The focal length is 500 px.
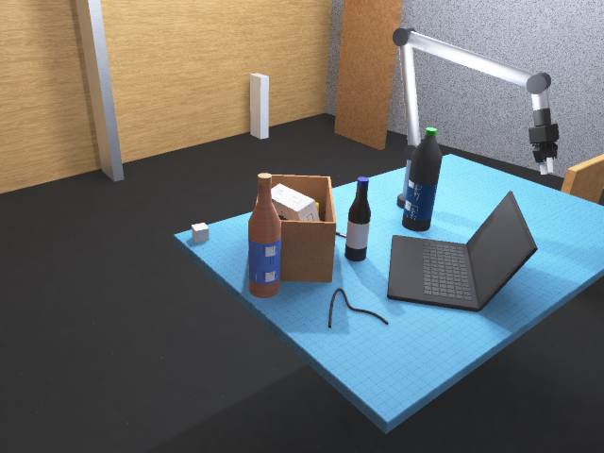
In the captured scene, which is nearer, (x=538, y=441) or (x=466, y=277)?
(x=466, y=277)

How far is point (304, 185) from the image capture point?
4.786ft

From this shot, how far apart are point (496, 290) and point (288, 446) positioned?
85.0 cm

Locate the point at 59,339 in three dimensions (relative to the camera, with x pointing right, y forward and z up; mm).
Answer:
(-957, 1965, -446)

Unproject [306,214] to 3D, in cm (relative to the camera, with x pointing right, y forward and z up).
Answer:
(1.1, 123.2, 2.9)

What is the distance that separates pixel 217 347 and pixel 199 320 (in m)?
0.194

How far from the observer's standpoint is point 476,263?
1315mm

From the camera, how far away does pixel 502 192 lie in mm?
1845

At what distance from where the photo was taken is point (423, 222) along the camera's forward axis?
1.521 m

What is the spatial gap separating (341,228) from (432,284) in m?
0.374

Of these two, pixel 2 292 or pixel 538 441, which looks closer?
pixel 538 441

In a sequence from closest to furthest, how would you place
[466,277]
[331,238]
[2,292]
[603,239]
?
1. [331,238]
2. [466,277]
3. [603,239]
4. [2,292]

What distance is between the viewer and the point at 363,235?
1328 millimetres

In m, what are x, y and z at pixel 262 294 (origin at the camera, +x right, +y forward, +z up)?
(-0.094, 1.190, -0.164)

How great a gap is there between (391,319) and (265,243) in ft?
1.103

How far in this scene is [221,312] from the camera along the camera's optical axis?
2.154m

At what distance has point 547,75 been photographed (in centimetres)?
134.7

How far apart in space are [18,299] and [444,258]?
6.042ft

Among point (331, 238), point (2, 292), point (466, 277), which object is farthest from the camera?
point (2, 292)

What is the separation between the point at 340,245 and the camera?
1.437 m

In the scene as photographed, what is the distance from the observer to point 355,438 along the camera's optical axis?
1.604 m

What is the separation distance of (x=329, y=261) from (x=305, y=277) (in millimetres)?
77
